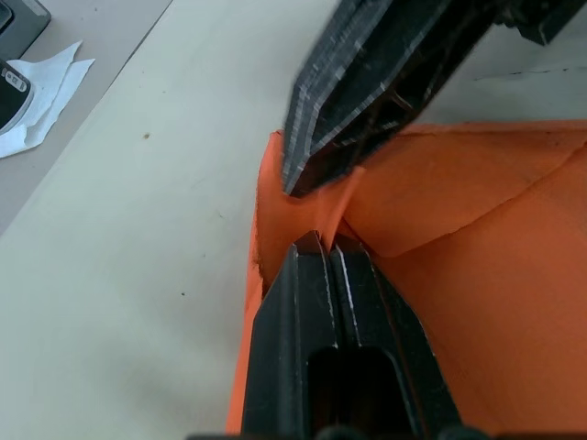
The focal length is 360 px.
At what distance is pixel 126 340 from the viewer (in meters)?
0.12

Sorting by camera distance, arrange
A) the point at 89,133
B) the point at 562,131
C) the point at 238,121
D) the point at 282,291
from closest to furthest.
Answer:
1. the point at 282,291
2. the point at 562,131
3. the point at 238,121
4. the point at 89,133

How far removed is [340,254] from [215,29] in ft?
0.52

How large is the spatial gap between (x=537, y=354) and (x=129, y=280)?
12.2cm

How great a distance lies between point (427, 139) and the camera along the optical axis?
0.325 feet

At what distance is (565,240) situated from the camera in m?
0.08

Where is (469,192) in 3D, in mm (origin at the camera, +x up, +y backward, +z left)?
(7, -91, -45)

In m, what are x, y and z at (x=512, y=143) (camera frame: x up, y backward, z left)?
(0.020, -0.093, -0.057)

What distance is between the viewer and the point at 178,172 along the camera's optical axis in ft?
0.47

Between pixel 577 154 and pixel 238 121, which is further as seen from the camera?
pixel 238 121

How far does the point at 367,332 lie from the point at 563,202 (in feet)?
0.20

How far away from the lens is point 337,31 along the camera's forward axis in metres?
0.08

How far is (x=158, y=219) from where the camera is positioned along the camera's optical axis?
0.14 m

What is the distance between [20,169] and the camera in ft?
0.70

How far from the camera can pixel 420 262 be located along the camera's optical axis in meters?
0.09

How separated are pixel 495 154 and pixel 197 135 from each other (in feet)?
0.36

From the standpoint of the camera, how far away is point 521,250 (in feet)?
0.28

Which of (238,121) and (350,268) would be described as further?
(238,121)

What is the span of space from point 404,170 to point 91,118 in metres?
0.18

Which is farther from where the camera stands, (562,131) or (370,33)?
(562,131)

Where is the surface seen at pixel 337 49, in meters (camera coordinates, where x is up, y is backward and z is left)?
(0.036, -0.077, -0.010)

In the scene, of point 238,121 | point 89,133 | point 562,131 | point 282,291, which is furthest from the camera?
point 89,133

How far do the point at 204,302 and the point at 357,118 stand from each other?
0.235 ft
